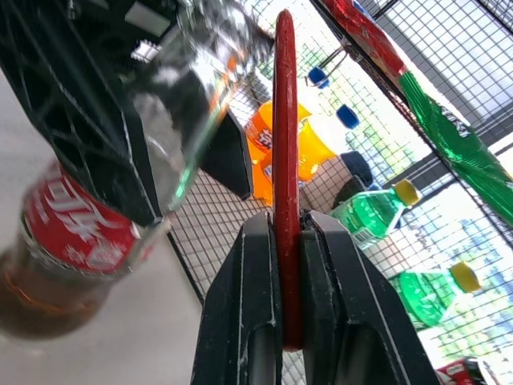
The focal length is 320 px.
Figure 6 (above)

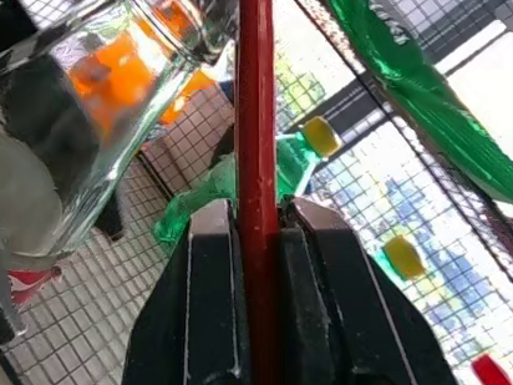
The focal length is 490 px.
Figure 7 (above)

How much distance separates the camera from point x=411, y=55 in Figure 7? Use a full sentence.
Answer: Seen from the camera, point x=411, y=55 in Figure 7 lies at a depth of 0.224 meters.
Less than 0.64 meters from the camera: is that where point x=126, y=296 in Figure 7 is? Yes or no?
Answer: Yes.
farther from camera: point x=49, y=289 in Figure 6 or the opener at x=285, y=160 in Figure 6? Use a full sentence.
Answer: Seen from the camera, of point x=49, y=289 in Figure 6 and the opener at x=285, y=160 in Figure 6 the further one is point x=49, y=289 in Figure 6.
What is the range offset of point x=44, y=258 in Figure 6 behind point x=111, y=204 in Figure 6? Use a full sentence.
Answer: The camera's distance to point x=44, y=258 in Figure 6 is greater than its distance to point x=111, y=204 in Figure 6 by 0.037 meters.
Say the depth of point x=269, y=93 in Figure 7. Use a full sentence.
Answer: Relative to the camera, point x=269, y=93 in Figure 7 sits at a depth of 0.088 meters.
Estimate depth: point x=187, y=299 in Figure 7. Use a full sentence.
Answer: Relative to the camera, point x=187, y=299 in Figure 7 sits at a depth of 0.068 meters.
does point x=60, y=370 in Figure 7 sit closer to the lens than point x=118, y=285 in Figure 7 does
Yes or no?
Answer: Yes.
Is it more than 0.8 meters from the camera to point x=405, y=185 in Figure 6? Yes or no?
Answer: No.
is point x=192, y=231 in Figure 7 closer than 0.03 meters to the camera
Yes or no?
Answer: No.
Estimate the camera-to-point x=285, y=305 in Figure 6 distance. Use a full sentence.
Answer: The range from the camera to point x=285, y=305 in Figure 6 is 0.071 meters.
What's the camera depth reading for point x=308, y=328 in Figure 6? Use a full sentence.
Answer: Seen from the camera, point x=308, y=328 in Figure 6 lies at a depth of 0.065 meters.
